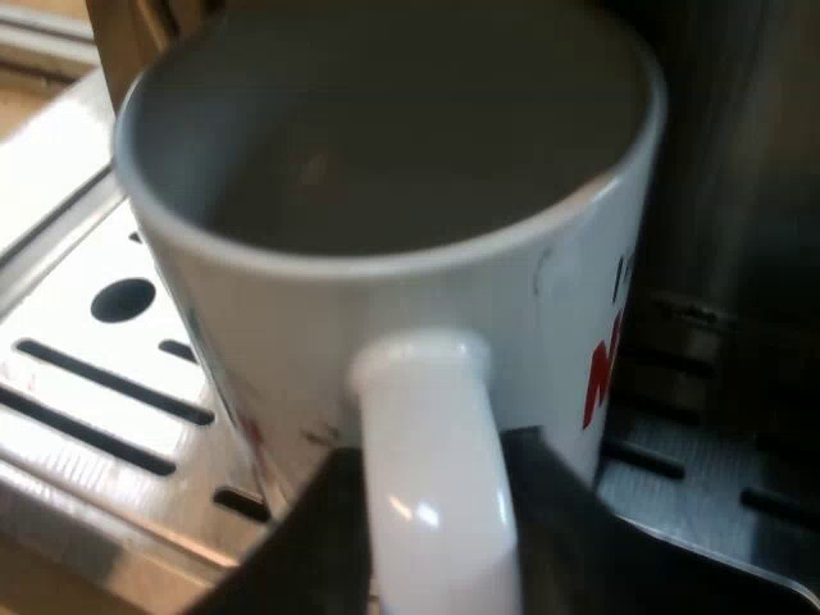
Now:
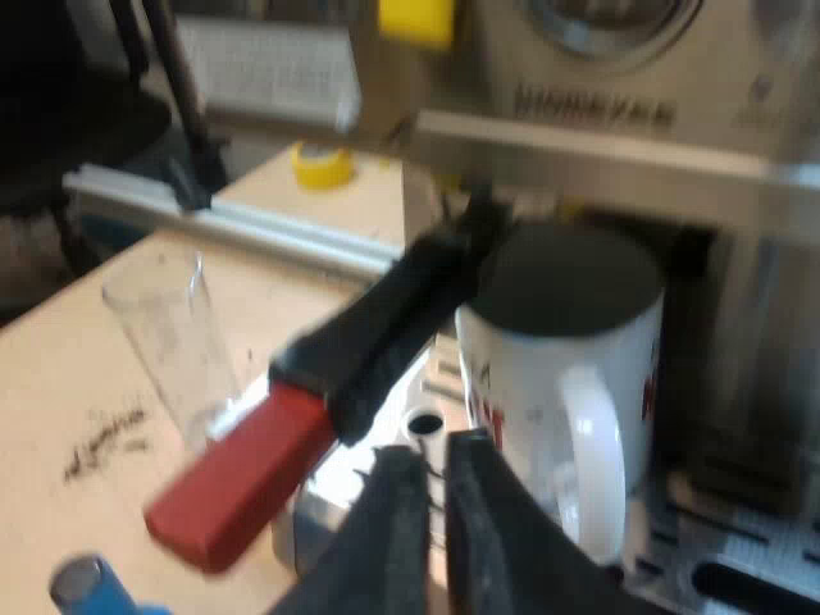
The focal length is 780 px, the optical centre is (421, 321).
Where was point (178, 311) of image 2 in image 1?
out of view
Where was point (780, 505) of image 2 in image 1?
[706, 410]
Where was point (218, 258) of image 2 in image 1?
out of view
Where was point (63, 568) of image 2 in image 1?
out of view
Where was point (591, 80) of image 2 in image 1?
out of view
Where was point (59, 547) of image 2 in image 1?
out of view
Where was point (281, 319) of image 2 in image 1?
out of view
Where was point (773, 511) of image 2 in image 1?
[694, 421]
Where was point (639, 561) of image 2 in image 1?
hidden
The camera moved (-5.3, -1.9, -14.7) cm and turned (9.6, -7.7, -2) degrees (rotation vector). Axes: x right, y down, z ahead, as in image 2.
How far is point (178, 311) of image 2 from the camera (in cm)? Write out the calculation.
Match in image 1: out of view, so can't triangulate
Depth by eye ≈ 41.3 cm
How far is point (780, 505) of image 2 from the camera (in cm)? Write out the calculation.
Match in image 1: (706, 410)
Lens distortion: small
With the camera's turn undone = (706, 410) rotated by (-9.6, 7.7, 2) degrees = (839, 570)
Disparity in y = 570 - 505 = 65 px
Pixels from centre = 570 - 321 = 249 px
Depth = (focal length · move down - pixels from centre · move ahead) / disparity = (780 · (-1.9) - 249 · (-14.7)) / 65 = (-1482 - (-3660.3)) / 65 = 2178.3 / 65 = 33.5 cm
